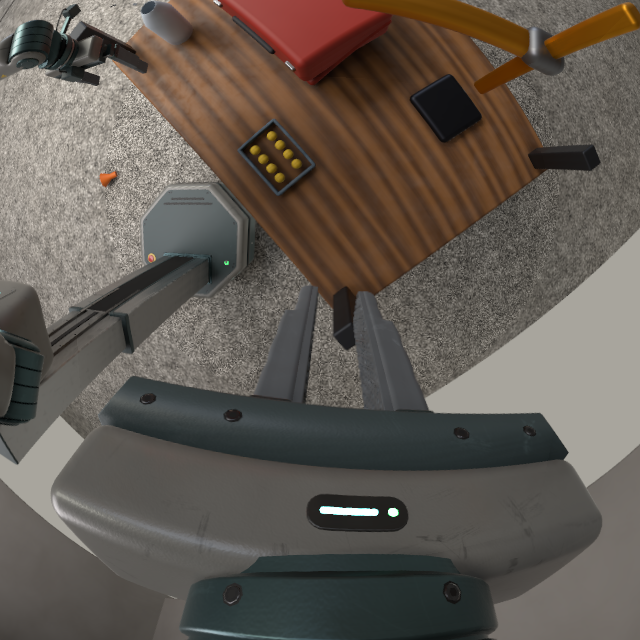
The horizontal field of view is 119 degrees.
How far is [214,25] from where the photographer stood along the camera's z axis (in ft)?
1.72

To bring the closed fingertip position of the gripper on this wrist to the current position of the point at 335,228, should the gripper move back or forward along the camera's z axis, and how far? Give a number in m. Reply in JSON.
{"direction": "forward", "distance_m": 0.555}

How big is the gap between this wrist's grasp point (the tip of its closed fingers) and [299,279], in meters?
1.45

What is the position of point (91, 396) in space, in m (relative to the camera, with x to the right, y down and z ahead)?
(-1.984, 0.664, 2.119)

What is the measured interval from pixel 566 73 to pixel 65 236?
11.092 feet

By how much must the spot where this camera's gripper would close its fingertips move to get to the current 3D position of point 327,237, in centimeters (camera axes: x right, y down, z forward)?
(0.8, -20.1, 56.5)

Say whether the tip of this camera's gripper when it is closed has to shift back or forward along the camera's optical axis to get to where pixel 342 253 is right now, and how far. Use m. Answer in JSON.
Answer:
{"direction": "forward", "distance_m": 0.581}

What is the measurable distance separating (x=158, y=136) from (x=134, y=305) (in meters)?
1.14

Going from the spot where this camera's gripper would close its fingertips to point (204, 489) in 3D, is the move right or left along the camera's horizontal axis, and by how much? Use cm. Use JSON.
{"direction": "left", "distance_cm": 3.3}

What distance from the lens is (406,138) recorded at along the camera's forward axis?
65.6 cm

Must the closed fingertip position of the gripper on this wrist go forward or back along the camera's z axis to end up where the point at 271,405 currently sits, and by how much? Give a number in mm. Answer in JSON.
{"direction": "back", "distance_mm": 131}

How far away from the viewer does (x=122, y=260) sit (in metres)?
1.62

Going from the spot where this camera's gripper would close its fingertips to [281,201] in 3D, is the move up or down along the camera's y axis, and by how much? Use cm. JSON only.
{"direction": "up", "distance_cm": 28.9}

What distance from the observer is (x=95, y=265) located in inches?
64.26

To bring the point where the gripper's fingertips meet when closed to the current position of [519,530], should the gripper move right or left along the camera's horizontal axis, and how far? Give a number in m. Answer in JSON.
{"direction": "right", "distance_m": 0.029}

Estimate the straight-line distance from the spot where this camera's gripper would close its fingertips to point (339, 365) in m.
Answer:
1.68

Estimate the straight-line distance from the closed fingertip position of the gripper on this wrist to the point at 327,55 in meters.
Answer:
0.60

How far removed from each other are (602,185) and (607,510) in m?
1.89

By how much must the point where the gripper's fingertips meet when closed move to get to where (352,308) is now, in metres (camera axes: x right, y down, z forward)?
(0.063, -0.016, 0.494)

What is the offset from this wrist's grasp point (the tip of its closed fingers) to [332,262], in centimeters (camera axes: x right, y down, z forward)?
(2.2, -14.1, 59.2)
